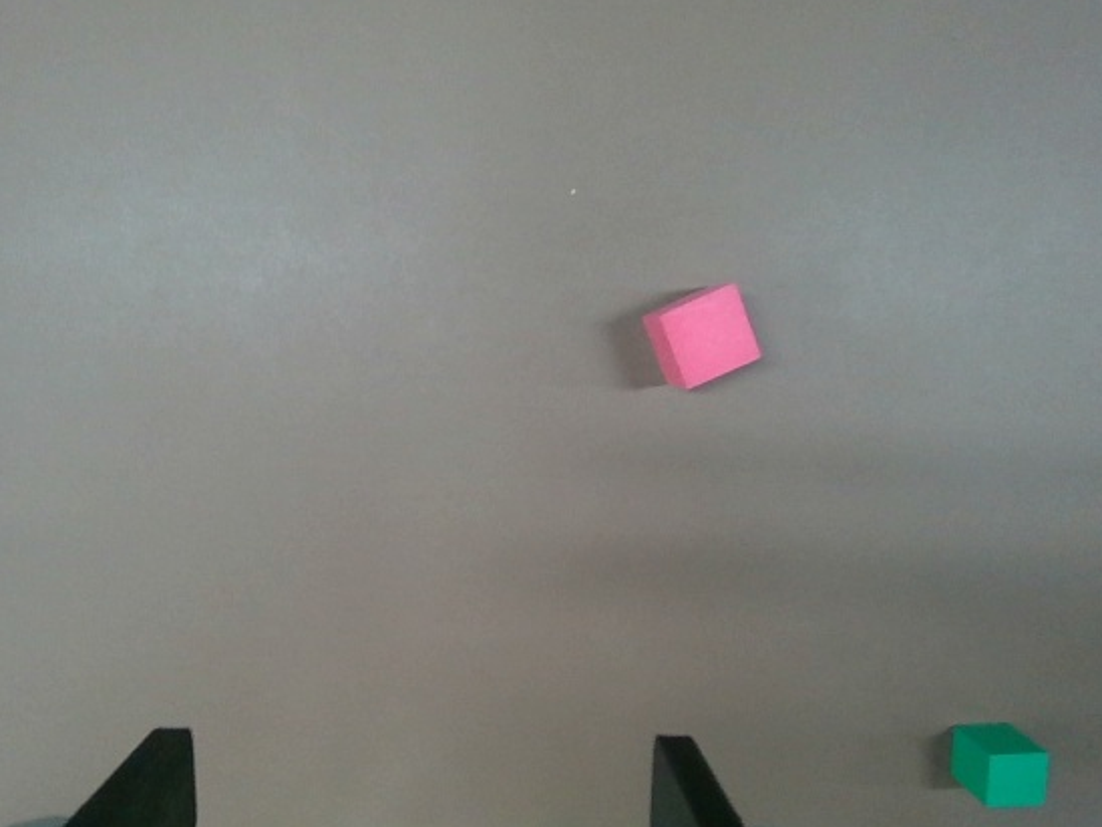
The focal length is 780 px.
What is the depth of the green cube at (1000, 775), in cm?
66.3
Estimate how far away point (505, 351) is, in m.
0.632
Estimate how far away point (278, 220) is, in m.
0.613
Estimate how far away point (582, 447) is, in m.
0.648
